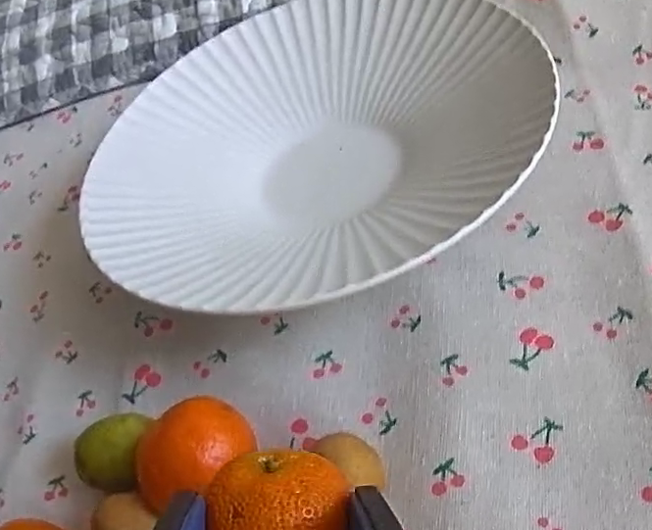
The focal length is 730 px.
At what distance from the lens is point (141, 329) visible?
0.312 metres

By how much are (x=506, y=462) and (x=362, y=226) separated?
0.115 m

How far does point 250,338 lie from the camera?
0.292 metres

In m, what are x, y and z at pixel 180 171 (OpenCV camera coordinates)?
(-0.069, -0.045, 0.346)

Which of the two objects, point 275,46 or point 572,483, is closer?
point 572,483

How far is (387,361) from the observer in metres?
0.264

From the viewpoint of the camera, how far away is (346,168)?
33.7 centimetres

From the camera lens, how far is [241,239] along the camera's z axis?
31.2cm

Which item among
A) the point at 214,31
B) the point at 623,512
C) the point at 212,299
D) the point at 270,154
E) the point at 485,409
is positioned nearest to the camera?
the point at 623,512

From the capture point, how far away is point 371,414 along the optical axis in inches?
9.93

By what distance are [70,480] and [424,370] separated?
14.6cm

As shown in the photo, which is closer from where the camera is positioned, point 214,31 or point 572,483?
point 572,483

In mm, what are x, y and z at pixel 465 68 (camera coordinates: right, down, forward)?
(64, -91, 323)

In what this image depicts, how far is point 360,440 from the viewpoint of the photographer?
24.7 cm

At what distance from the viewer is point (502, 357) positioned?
9.75 inches

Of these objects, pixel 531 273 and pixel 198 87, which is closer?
pixel 531 273

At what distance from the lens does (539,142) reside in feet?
0.833

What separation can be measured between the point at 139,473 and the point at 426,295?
0.124 meters

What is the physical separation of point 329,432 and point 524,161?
0.118 m

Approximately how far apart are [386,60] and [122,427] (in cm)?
21.6

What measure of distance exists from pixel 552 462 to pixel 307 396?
0.306 ft

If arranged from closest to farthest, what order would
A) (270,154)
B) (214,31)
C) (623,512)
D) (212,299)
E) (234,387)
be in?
(623,512)
(212,299)
(234,387)
(270,154)
(214,31)

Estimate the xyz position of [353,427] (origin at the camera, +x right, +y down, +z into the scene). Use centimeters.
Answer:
(1.0, 5.6, 25.1)
